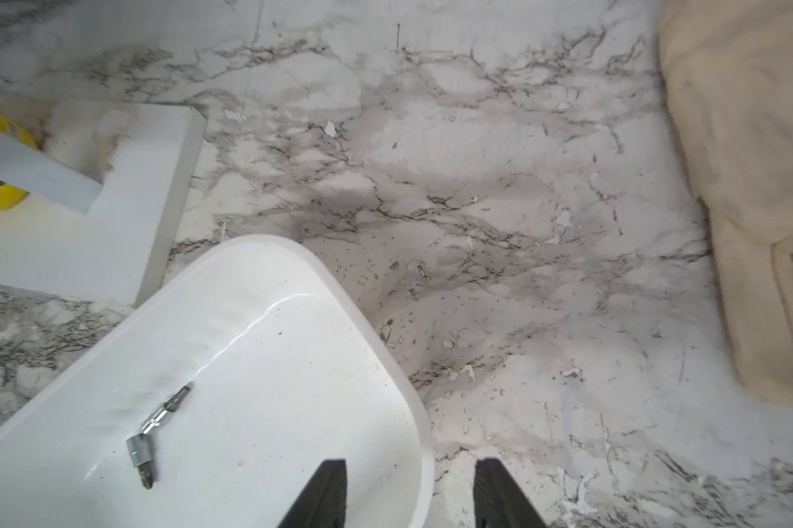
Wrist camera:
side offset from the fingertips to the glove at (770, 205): Right 212 millimetres.
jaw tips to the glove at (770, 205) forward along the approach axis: 131 millimetres.
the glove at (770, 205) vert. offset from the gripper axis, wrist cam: Up 45 millimetres.
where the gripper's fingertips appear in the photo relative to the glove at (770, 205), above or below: Below.
